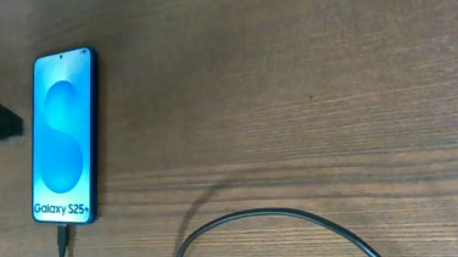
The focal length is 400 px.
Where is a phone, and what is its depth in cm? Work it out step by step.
Location: (66, 70)
Edges: (63, 52), (63, 222)
Size in the image = 222 − 52 = 170 px
True size ≈ 15.6 cm
Distance = focal length × true size / size in the image = 400 × 15.6 / 170 = 36.7 cm
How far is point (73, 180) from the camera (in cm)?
35.5
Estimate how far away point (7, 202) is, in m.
0.406
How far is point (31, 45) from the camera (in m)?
0.399
